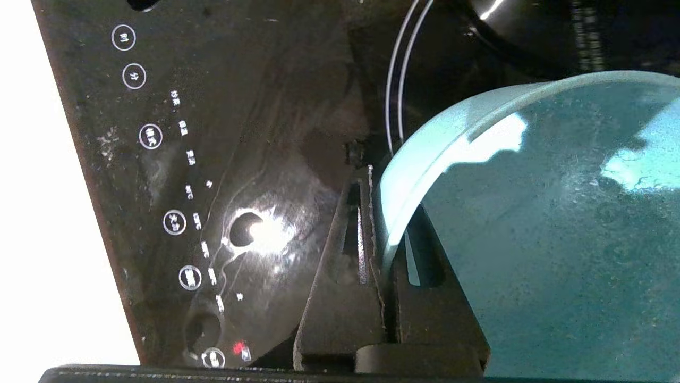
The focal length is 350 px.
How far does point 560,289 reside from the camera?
0.170m

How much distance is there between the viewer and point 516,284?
172mm

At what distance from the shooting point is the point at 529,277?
0.172m

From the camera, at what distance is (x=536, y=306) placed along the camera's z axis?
171 millimetres

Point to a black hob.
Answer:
(239,133)

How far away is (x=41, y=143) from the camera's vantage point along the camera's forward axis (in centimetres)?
21.3

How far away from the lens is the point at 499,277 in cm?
17.1

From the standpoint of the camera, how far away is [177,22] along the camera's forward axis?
189 mm

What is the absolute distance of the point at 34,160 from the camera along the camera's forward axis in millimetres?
213

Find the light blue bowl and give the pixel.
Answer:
(532,223)

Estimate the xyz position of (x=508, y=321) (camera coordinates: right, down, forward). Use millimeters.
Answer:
(83, 61, 170)

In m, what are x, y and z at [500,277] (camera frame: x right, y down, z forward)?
(0.079, 0.040, 0.171)
